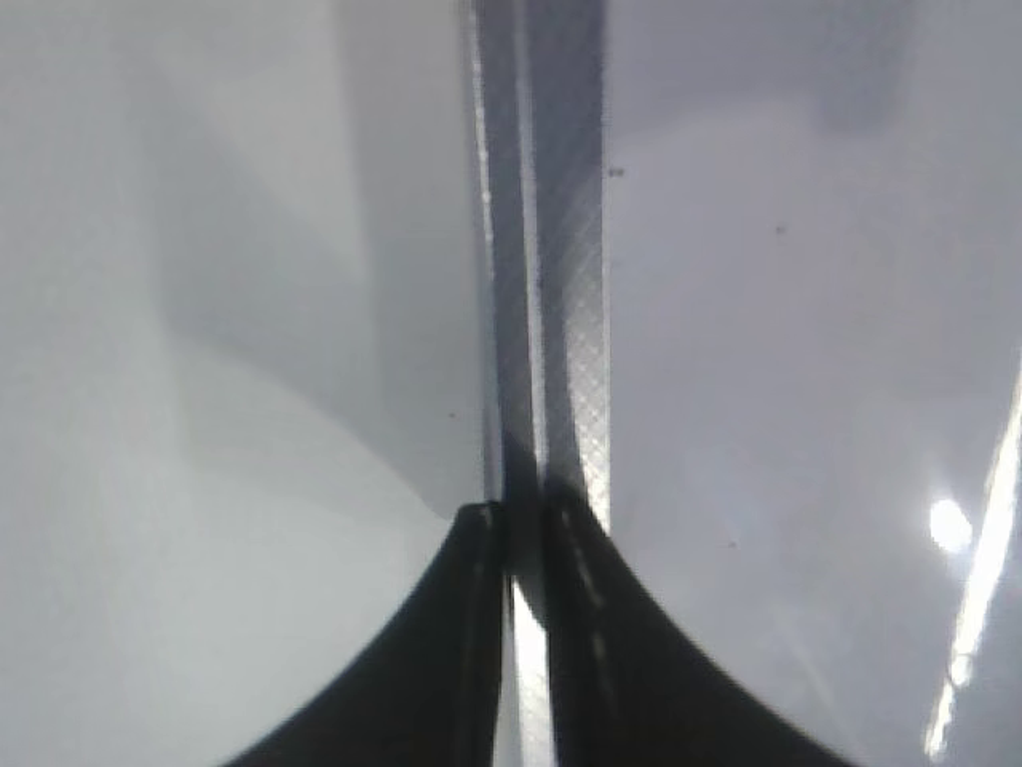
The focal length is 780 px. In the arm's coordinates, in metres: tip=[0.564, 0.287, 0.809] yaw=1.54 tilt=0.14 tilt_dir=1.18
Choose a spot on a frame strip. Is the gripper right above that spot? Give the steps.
Frame strip: pixel (551, 240)
Where the gripper would land: (512, 504)
Error right in the image ≈ 0.007 m
Error up in the image ≈ 0.044 m
Image right, in the arm's axes = (cos(yaw), sin(yaw)) = (cos(1.54), sin(1.54)) = (0.031, 1.000)
Image up, in the arm's axes = (-sin(yaw), cos(yaw)) = (-1.000, 0.031)
Move = error right × image right + error up × image up = 0.007 × (0.031, 1.000) + 0.044 × (-1.000, 0.031) = (-0.044, 0.008) m
Target = tip + move = (0.564, 0.287) + (-0.044, 0.008) = (0.520, 0.295) m
Distance to move = √((-0.044)² + 0.008²) = 0.045 m
Lined up (within 0.02 m)? 0.045 ≥ 0.02, so no
